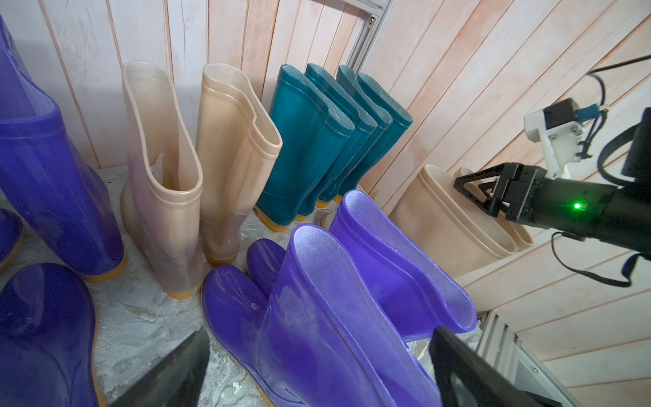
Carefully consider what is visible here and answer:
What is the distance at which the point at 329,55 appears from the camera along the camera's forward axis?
61.4cm

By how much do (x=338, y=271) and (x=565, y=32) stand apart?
0.58 metres

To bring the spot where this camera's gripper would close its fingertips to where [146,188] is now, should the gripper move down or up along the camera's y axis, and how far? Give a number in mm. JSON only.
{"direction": "up", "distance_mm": 65}

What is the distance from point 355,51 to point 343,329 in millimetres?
703

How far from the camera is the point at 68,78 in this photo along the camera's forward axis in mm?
340

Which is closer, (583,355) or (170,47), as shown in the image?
(170,47)

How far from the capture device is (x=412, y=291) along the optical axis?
219mm

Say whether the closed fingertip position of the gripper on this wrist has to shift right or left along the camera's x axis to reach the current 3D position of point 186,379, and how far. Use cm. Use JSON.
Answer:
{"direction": "left", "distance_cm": 4.6}

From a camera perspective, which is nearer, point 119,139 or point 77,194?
point 77,194

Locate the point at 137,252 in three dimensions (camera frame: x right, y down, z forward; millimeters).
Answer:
(-297, 68, 371)

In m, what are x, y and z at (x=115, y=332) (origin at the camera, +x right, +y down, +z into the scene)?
(-0.276, 0.158, 0.307)

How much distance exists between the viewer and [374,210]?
235 mm

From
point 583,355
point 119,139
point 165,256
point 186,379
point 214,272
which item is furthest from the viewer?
point 583,355

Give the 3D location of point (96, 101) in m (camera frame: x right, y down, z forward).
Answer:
(-0.371, -0.166, 0.378)

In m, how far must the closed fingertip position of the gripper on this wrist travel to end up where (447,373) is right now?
0.05

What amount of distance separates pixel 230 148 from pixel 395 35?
548 millimetres

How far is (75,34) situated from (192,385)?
0.47 m

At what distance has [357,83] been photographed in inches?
17.36

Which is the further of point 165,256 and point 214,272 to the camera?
point 214,272

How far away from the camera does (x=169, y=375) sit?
7.0 centimetres

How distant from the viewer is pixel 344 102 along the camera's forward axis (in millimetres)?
372

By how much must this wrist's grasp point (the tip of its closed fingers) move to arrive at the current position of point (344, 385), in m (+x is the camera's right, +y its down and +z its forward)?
(0.018, 0.070, 0.069)

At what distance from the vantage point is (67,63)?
12.97 inches

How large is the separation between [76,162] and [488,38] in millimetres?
688

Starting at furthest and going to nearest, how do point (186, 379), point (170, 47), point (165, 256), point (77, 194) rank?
1. point (170, 47)
2. point (165, 256)
3. point (77, 194)
4. point (186, 379)

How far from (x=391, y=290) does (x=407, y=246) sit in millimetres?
46

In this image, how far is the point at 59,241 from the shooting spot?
263mm
